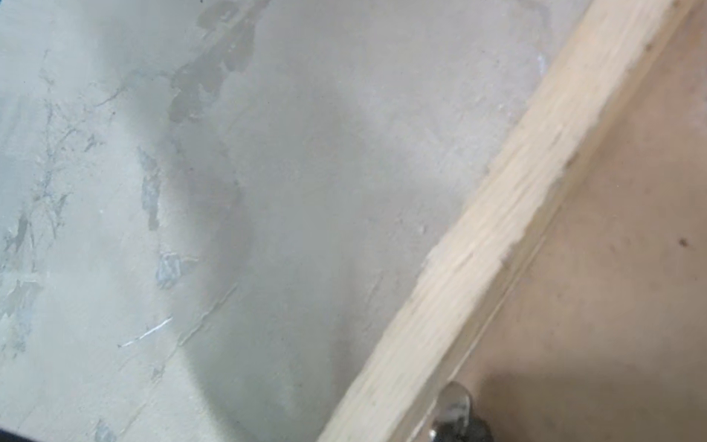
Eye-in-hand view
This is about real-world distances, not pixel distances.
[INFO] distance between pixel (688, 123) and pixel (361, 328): 9.4 centimetres
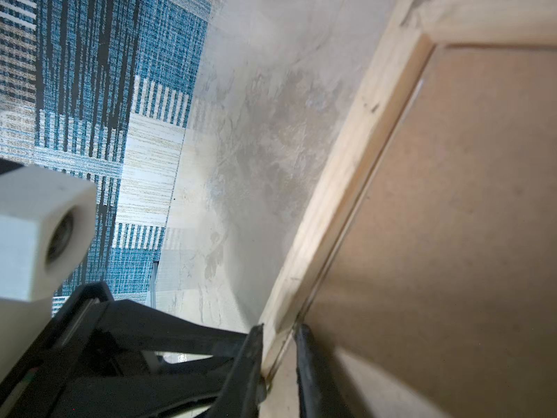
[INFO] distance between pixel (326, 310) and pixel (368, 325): 2.1 centimetres
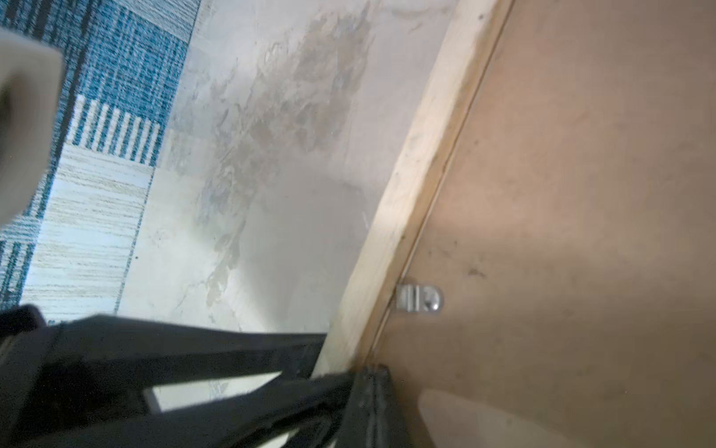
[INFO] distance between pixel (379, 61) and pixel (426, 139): 6.6 centimetres
